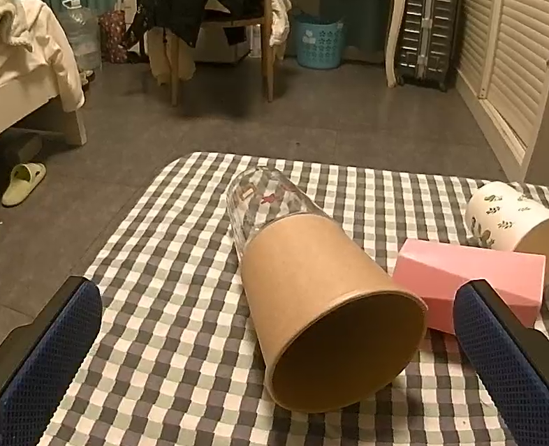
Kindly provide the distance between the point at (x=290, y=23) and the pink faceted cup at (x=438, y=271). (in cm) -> 249.9cm
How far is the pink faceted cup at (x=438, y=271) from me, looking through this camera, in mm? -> 248mm
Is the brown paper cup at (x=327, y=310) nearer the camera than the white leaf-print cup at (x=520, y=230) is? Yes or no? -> Yes
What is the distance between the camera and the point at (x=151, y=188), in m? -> 0.405m
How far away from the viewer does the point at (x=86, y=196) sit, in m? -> 1.306m
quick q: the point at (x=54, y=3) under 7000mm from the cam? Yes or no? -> Yes
